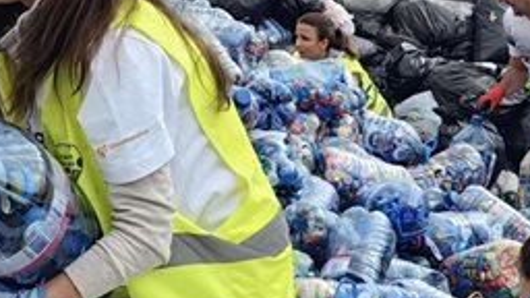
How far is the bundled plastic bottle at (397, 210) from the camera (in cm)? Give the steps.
Edge pixels: (361, 201), (428, 201)
True span ≈ 28.2 cm
Span in pixels = 428 − 361 = 67 px
Focal length ≈ 1250 px
Distance = focal length × true span / span in pixels = 1250 × 28.2 / 67 = 526.1 cm
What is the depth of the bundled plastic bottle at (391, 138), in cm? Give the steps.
Edge pixels: (361, 134), (428, 149)
True span ≈ 34.9 cm
Span in pixels = √((428 − 361)² + (149 − 134)²) = 69 px
Distance = focal length × true span / span in pixels = 1250 × 34.9 / 69 = 632.2 cm
